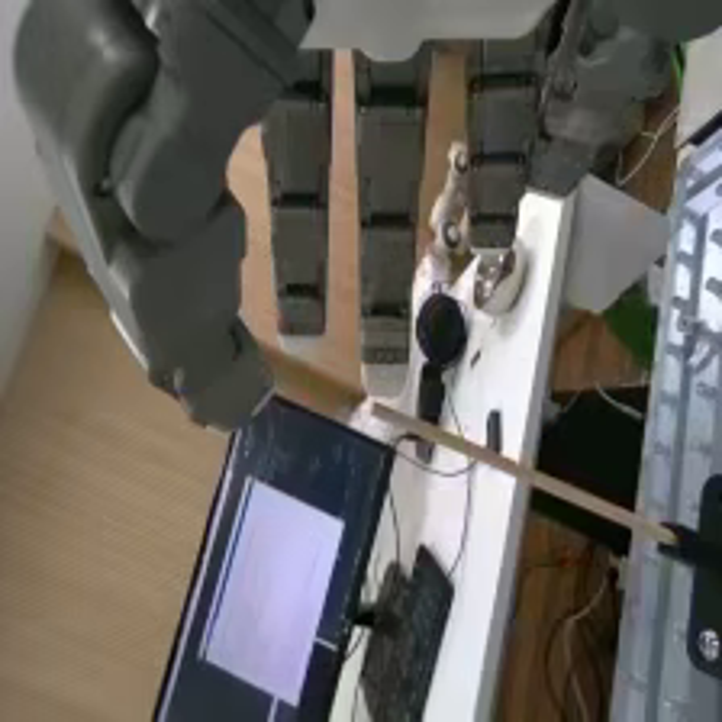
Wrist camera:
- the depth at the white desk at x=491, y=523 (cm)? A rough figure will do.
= 59
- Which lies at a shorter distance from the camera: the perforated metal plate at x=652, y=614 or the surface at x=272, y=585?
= perforated metal plate at x=652, y=614
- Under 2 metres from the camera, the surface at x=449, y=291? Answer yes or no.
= yes
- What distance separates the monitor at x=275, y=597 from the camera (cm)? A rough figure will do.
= 86
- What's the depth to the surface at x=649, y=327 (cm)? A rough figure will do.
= 102
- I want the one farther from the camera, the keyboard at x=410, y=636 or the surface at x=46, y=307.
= surface at x=46, y=307
